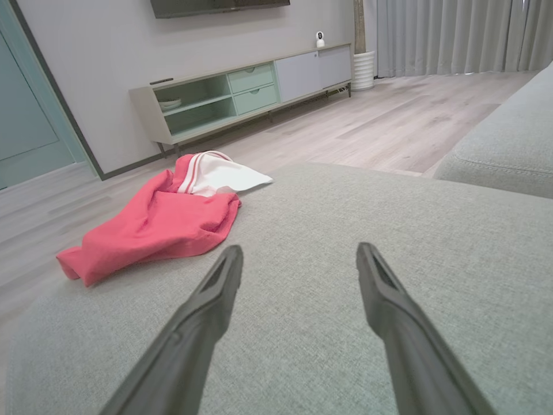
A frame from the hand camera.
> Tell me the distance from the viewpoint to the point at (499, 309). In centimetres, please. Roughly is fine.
Roughly 16 cm from the viewpoint.
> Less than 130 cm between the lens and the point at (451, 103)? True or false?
false
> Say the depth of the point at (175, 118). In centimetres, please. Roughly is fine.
The camera is 212 cm from the point at (175, 118).
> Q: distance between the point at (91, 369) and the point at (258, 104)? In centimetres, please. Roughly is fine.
The distance is about 229 cm.
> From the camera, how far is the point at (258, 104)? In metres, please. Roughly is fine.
Roughly 2.31 m from the viewpoint.
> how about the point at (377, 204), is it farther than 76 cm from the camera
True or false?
false
